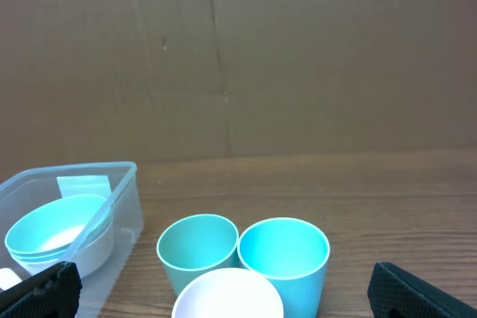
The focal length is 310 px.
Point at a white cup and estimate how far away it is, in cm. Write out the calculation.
Location: (228, 306)
Endpoints: (175, 303), (281, 303)
Size in pixels = 281 - 175 = 106 px
Physical size ≈ 7.4 cm
Depth = focal length × physical size / size in pixels = 310 × 7.4 / 106 = 21.6 cm
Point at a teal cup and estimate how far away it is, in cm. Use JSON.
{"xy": [284, 249], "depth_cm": 29.6}
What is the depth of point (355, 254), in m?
0.352
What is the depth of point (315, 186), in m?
0.495
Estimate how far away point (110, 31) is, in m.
0.560
